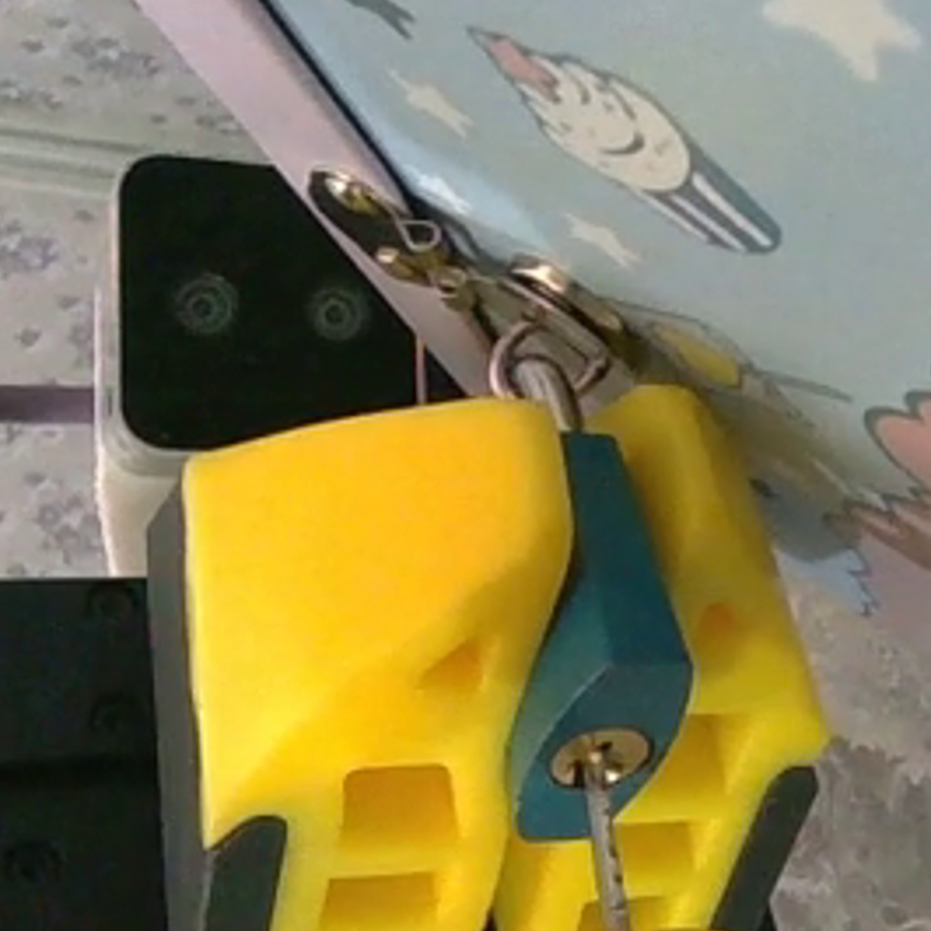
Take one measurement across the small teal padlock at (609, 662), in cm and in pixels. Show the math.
Actual size ≈ 2.7 cm
Edges: (577, 838), (640, 494)
Apparent size = √((640 − 577)² + (838 − 494)²) = 350 px
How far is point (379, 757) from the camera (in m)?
0.097
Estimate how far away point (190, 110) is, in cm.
82.9
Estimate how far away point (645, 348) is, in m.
0.108
